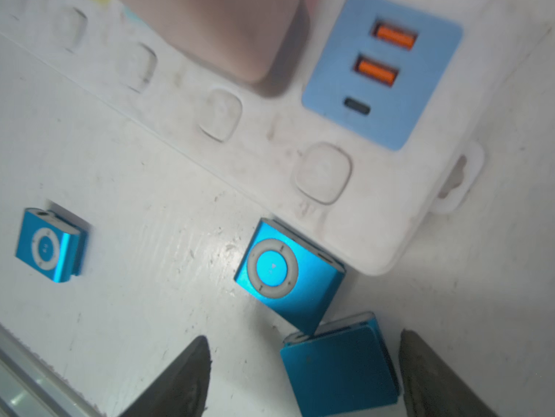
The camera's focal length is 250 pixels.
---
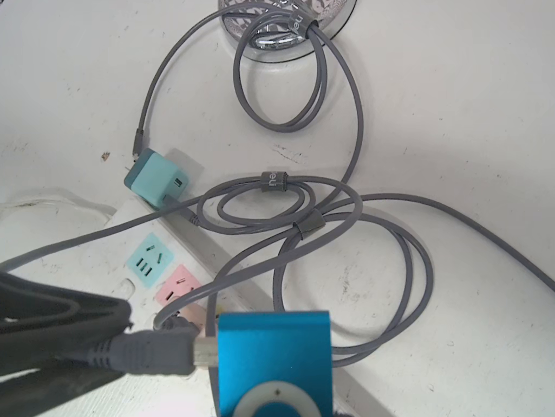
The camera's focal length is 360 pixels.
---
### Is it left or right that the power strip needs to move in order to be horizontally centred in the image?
right

